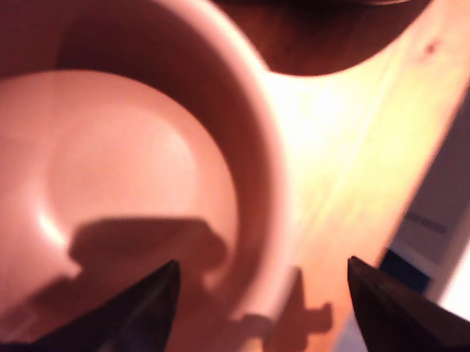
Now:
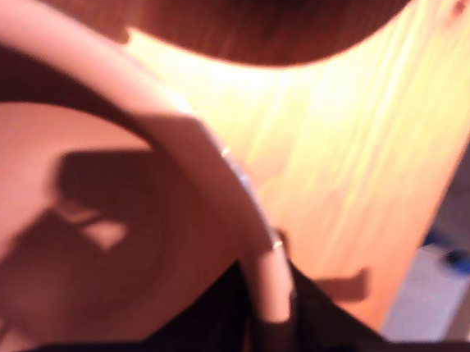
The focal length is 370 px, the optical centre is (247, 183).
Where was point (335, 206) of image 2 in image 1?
[328, 194]
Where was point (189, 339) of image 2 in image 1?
on the gripper
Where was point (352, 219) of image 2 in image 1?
[340, 208]
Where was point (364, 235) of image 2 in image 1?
[349, 224]
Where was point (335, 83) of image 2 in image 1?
[334, 93]
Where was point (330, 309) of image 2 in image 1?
on the gripper
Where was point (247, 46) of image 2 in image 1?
[269, 56]
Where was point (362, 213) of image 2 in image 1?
[349, 204]
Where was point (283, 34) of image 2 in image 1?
[298, 51]
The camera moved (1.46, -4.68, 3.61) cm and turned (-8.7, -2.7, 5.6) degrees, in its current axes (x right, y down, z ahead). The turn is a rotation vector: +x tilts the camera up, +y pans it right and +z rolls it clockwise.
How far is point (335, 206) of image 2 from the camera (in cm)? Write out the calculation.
Same point in image 1: (328, 194)
Lens distortion: small
With the camera's turn undone = (328, 194) rotated by (8.7, 2.7, -5.6) degrees = (345, 128)
Shift in y = 128 - 206 = -78 px
Pixels from centre = 128 - 183 = -55 px
Depth = (focal length * move down - pixels from centre * move ahead) / shift = (370 * (-4.68) - (-55) * 3.61) / (-78) = (-1731.6 - (-198.55)) / (-78) = -1533.05 / (-78) = 19.7 cm
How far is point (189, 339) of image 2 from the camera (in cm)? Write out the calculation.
Same point in image 1: it moves with the camera, so can't triangulate
Depth: about 8.0 cm
